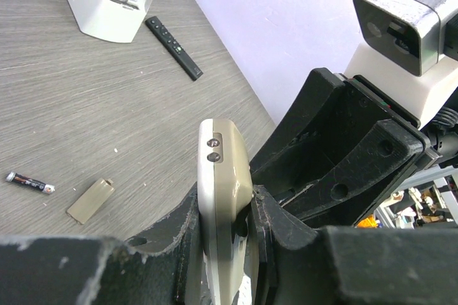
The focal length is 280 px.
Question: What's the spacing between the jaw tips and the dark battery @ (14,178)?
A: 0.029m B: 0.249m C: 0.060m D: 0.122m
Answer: B

